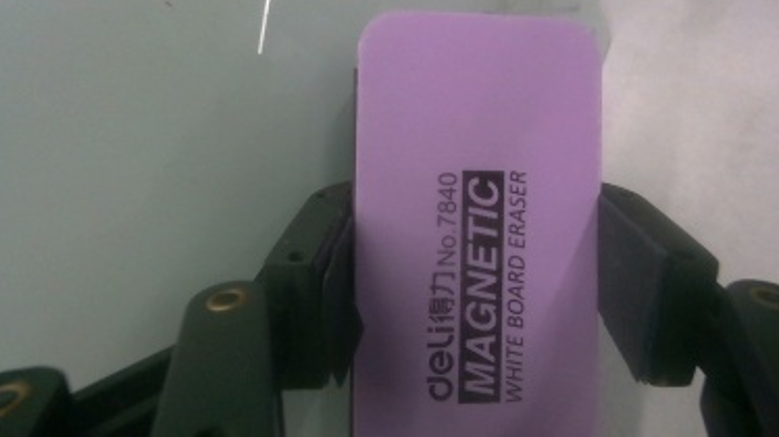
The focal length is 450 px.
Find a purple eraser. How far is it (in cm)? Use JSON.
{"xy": [480, 109], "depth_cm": 8.5}
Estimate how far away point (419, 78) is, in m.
0.086
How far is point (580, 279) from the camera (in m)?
0.083
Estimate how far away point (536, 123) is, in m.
0.085
